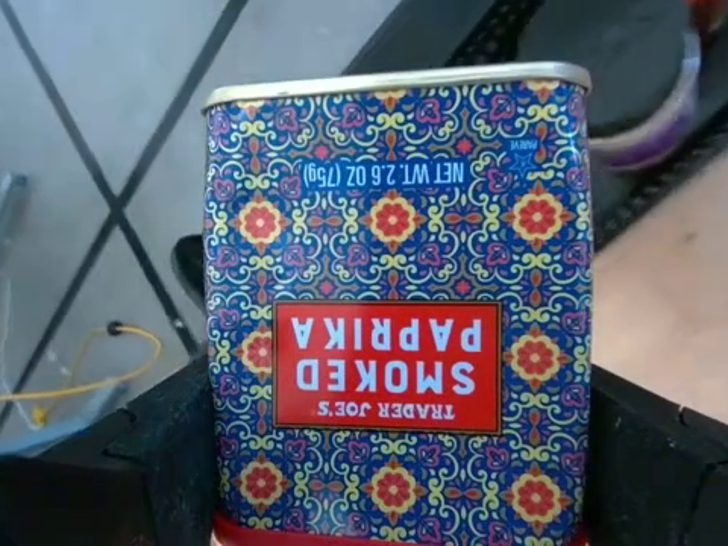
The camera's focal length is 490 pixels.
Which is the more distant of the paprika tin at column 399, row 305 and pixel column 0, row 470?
The more distant is the paprika tin at column 399, row 305.
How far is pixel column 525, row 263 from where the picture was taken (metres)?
It's roughly 0.075 m from the lens.
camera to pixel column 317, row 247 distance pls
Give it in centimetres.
That's 7.9 cm.
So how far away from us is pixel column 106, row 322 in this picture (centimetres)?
Pixel column 106, row 322 sits about 195.0 cm away.
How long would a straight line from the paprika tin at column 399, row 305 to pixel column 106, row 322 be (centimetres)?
~216.0 cm
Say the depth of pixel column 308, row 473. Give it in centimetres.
I'd say 8.0 cm.
